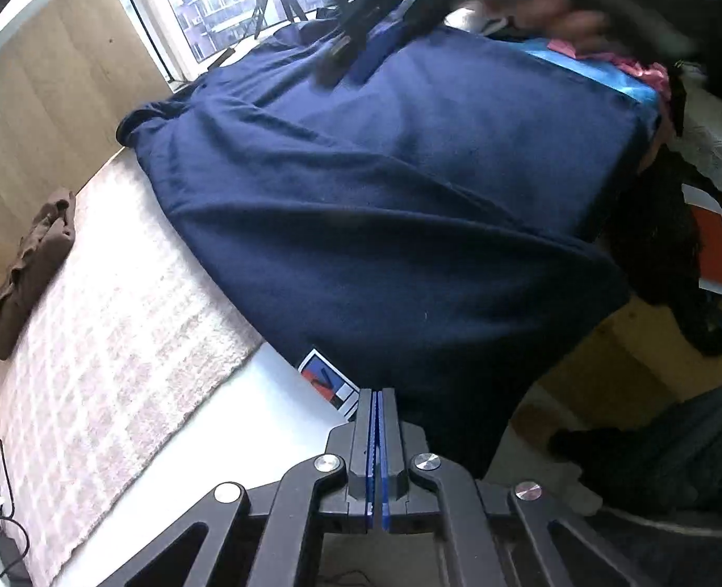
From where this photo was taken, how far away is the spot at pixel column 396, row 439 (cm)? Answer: Approx. 8 cm
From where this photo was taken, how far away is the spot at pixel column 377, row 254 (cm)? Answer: Approx. 13 cm
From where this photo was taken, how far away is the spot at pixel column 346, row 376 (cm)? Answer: Approx. 11 cm
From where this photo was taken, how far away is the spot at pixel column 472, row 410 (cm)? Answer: Approx. 11 cm
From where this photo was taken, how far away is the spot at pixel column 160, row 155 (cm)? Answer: Approx. 24 cm
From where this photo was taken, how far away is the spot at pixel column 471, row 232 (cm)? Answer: Approx. 13 cm
